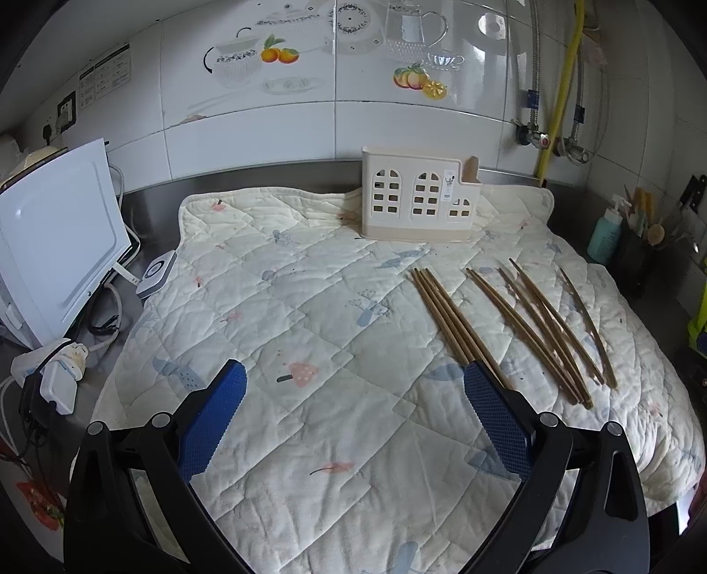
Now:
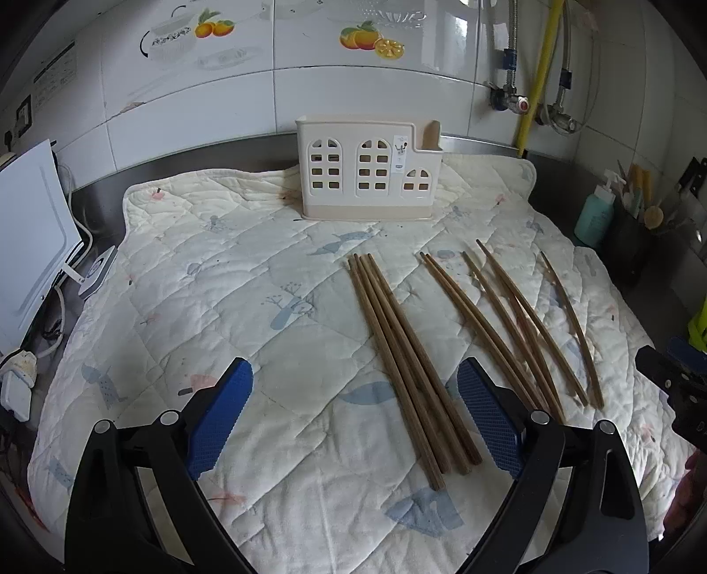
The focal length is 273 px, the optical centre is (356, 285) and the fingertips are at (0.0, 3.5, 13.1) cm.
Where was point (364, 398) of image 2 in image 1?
[443, 376]
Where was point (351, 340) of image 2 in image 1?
[424, 334]
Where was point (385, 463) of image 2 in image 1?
[464, 424]
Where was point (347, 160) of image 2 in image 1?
[405, 188]
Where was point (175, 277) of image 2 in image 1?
[251, 282]
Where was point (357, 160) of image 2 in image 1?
[414, 189]
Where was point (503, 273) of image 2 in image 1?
[532, 284]
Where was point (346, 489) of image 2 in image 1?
[437, 446]
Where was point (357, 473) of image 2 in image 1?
[444, 434]
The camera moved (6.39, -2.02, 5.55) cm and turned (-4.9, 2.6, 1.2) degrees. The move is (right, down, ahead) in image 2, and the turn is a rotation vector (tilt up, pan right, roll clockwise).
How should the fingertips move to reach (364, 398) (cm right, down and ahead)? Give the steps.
In image 1: (443, 376)
Lens distortion: too large to triangulate
Depth ≈ 18.6 cm
Right of the camera ≈ 0.6 cm
Down from the camera ≈ 8.2 cm
From the fingertips = (right, down, depth) - fingertips = (0.6, 8.2, 18.6) - (0.0, 3.5, 13.1) = (0.6, 4.7, 5.5) cm
Would closing now pinch that exact spot? no
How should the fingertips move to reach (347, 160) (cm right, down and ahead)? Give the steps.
In image 1: (405, 188)
Lens distortion: too large to triangulate
Depth ≈ 31.8 cm
Right of the camera ≈ -1.1 cm
Down from the camera ≈ -15.8 cm
From the fingertips = (right, down, depth) - fingertips = (-1.1, -15.8, 31.8) - (0.0, 3.5, 13.1) = (-1.1, -19.3, 18.7) cm
Would closing now pinch that exact spot? no
